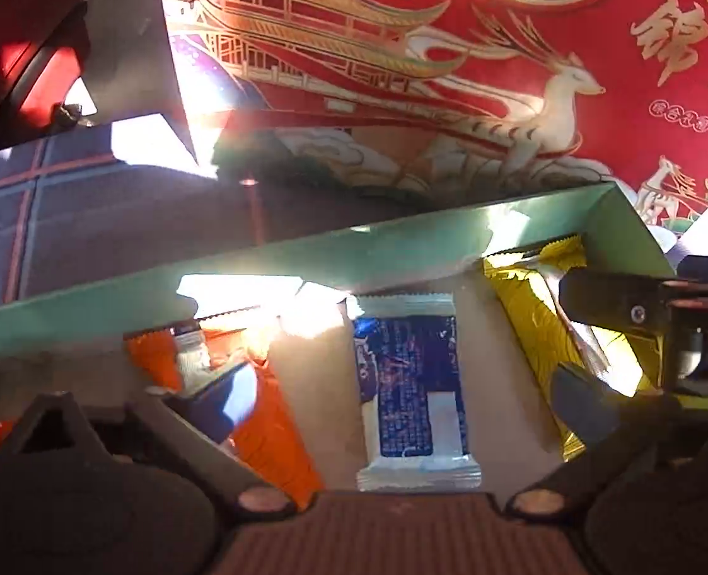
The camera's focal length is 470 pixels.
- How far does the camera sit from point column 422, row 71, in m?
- 0.194 m
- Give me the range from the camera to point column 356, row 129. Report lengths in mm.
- 234 mm
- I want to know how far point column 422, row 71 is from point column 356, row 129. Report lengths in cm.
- 5.2 cm
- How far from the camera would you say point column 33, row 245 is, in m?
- 0.250 m
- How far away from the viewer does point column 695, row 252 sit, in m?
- 0.279 m
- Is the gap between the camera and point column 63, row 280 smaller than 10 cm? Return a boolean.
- false
